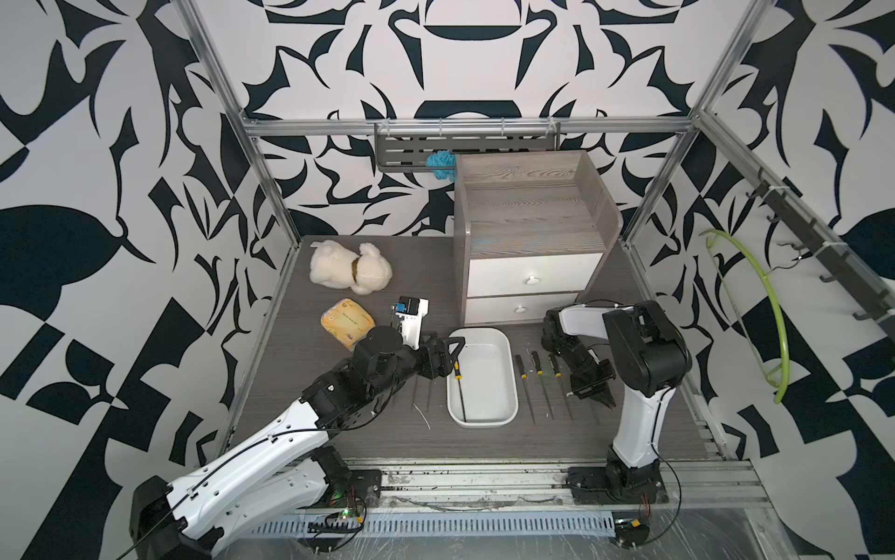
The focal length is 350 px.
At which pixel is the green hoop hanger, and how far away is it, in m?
(713, 234), 0.855 m
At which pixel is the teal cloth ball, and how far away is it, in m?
(443, 164), 0.921 m
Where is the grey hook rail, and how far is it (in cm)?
(823, 241), 60.3 cm
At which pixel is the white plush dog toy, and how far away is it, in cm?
(333, 265), 99.9 cm
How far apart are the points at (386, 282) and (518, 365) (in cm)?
43.9
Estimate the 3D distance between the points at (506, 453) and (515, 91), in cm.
87.5
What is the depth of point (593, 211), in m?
0.815
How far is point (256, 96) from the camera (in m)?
0.891
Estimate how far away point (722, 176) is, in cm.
88.1
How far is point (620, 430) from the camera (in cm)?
65.4
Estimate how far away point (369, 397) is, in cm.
53.7
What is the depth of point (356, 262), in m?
1.032
